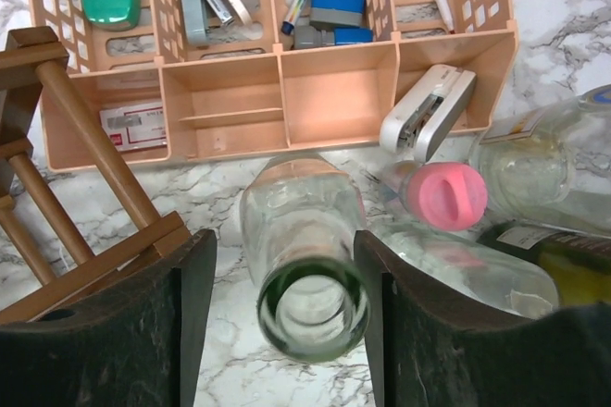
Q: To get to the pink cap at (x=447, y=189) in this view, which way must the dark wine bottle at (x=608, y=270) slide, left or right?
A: Left
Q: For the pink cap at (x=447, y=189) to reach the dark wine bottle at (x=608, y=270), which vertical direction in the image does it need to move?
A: Down
